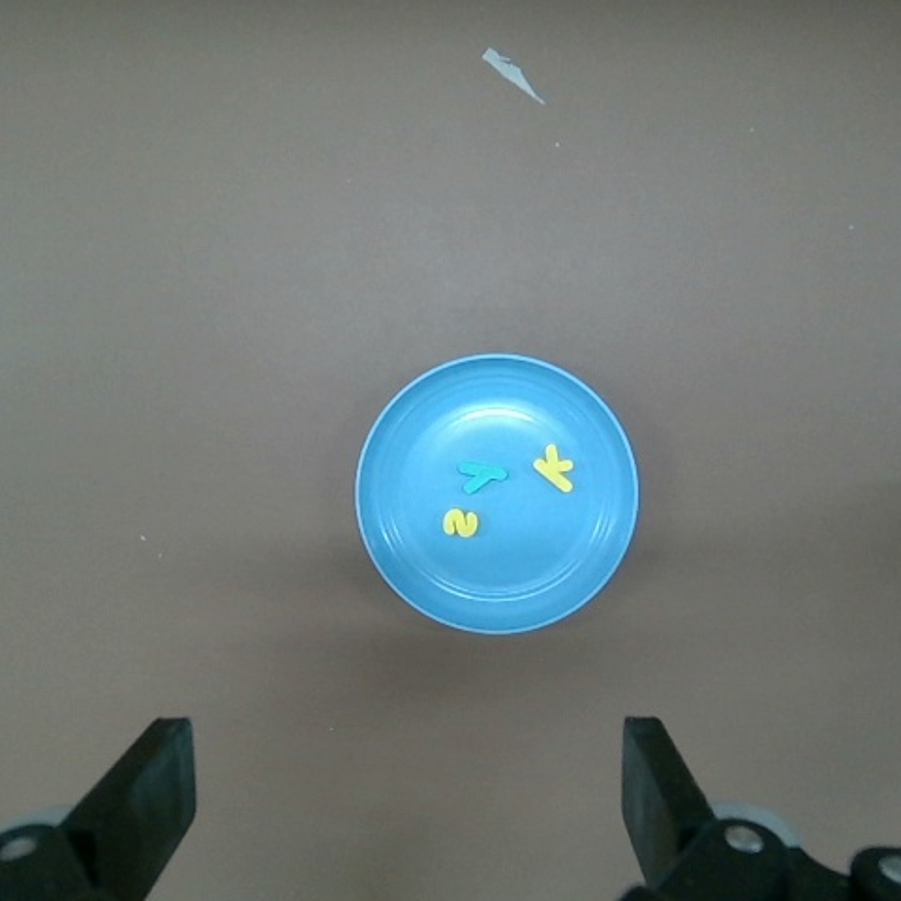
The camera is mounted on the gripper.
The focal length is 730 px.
[request] How far is the blue plate located at [413, 547] from the end effector fingertips? Use centimeters. Answer in a sentence.
[reply] The distance from the fingertips to the blue plate located at [413, 547] is 36.5 centimeters.
